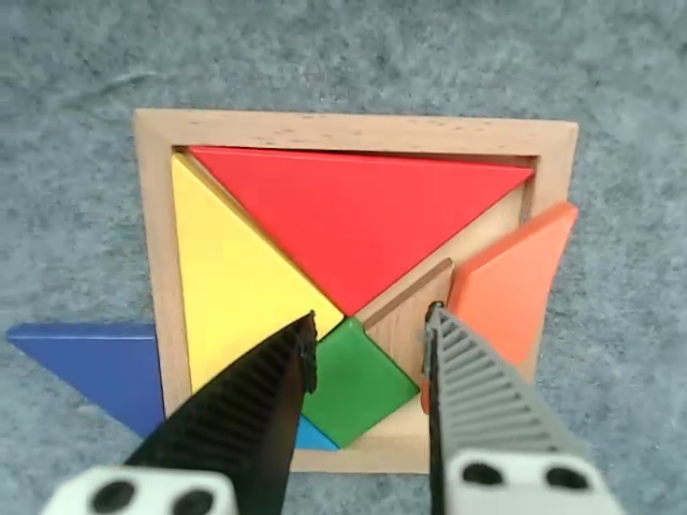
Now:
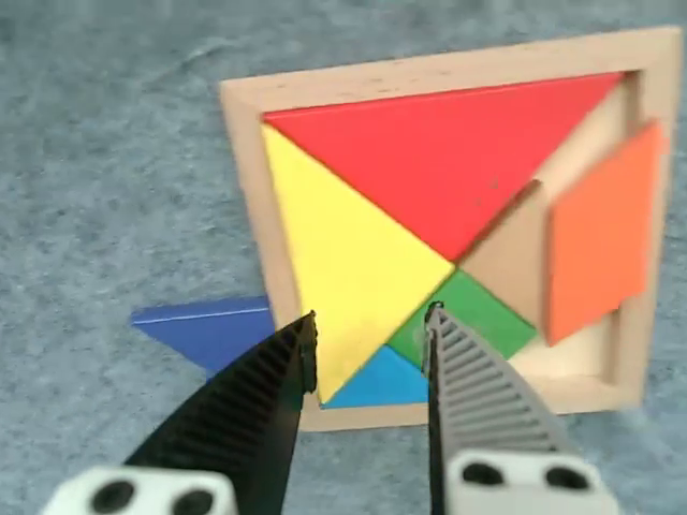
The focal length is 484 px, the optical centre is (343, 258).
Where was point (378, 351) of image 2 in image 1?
hidden
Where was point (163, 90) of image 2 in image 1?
[81, 107]
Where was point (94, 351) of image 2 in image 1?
out of view
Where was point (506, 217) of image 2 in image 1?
[406, 279]
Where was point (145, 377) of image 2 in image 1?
[22, 397]
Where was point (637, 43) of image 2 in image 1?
[537, 133]
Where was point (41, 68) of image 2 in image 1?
out of view
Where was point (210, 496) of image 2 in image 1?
on the gripper
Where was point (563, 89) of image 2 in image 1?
[465, 165]
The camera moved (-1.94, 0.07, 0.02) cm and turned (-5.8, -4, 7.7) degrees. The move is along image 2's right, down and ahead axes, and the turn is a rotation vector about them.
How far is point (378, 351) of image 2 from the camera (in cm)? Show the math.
Match in image 1: hidden, so can't triangulate
Depth: about 15.9 cm
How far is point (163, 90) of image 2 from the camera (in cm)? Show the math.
Match in image 1: (81, 107)
Lens distortion: small
With the camera's turn undone = (81, 107) rotated by (5.8, 4, -7.7) degrees = (95, 93)
Parallax in x = 95 - 163 = -68 px
Pixels from centre = 95 - 343 = -248 px
Depth = (focal length * move right - pixels from centre * move ahead) / parallax = (484 * (-1.94) - (-248) * 0.02) / (-68) = (-938.96 - (-4.96)) / (-68) = -934 / (-68) = 13.7 cm
